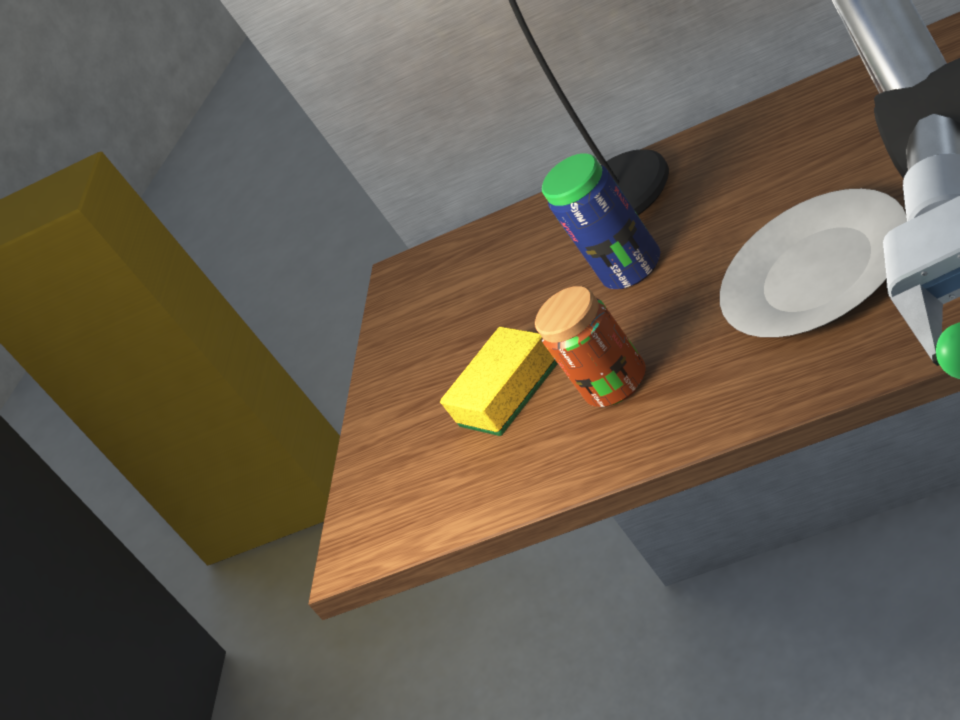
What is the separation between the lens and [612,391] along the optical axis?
2170mm

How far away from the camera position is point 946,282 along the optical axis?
178.4 cm

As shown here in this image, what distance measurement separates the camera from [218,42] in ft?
17.251

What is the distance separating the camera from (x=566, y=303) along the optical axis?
2.154 metres

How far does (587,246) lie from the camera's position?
7.488 ft

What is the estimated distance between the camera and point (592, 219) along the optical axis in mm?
2256

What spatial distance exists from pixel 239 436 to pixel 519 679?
70.0 centimetres

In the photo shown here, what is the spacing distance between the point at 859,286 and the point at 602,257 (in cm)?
30.5

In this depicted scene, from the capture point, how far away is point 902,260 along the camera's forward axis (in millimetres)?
1799

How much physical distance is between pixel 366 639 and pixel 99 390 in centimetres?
59.3

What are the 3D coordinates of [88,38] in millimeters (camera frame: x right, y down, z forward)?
(-873, -717, 4939)

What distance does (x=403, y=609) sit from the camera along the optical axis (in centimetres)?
342.9

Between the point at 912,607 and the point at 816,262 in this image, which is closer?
the point at 816,262

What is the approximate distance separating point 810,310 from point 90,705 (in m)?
1.525

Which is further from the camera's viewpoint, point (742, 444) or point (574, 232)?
point (574, 232)

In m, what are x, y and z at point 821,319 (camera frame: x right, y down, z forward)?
(0.322, -0.038, 2.084)

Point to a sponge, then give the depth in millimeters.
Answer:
[499,381], 2250 millimeters
